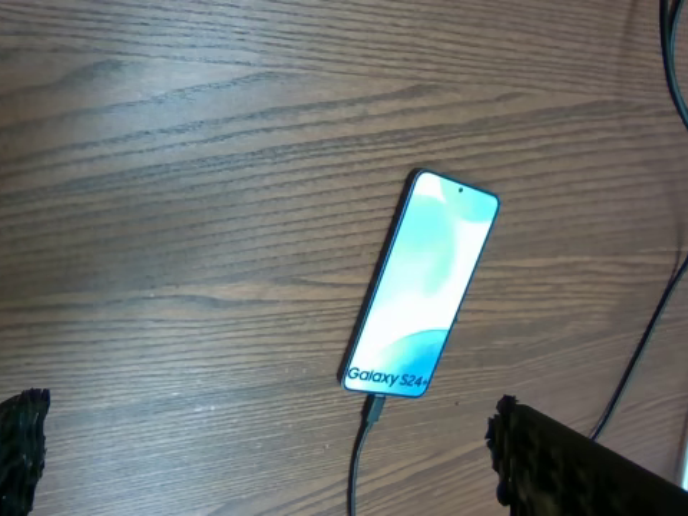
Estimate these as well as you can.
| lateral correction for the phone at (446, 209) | right |
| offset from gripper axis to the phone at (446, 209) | right by 11.2 centimeters, down by 3.4 centimeters |
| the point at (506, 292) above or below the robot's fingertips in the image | above |
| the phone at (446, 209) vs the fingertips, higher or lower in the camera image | higher |
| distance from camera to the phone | 30.8 centimeters |
